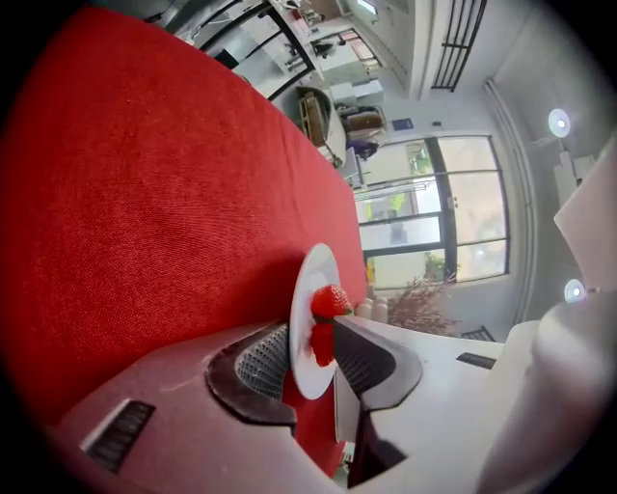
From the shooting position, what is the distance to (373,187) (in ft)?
9.984

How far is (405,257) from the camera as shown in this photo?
3.069m

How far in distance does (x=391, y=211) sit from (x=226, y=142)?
3616 millimetres

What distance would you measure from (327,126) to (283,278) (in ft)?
8.385

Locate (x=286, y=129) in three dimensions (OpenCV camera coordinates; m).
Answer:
(-0.027, -0.123, 0.131)

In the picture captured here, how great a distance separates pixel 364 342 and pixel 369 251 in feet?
11.753

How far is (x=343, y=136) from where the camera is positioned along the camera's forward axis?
2.350m

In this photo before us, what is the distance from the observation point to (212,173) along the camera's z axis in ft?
0.203

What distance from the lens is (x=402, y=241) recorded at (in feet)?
10.033

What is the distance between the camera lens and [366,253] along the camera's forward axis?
134.63 inches

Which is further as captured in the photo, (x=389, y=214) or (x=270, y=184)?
(x=389, y=214)

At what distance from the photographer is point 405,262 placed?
121.38 inches

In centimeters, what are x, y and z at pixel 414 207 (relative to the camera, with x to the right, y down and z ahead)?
(229.0, -84.7, 285.4)

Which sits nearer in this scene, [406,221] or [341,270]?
[341,270]

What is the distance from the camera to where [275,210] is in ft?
0.354

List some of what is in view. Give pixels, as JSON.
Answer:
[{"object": "red table", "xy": [145, 192]}, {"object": "white plate", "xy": [307, 274]}]

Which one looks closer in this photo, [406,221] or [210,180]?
[210,180]

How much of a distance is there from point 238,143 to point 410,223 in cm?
366.9
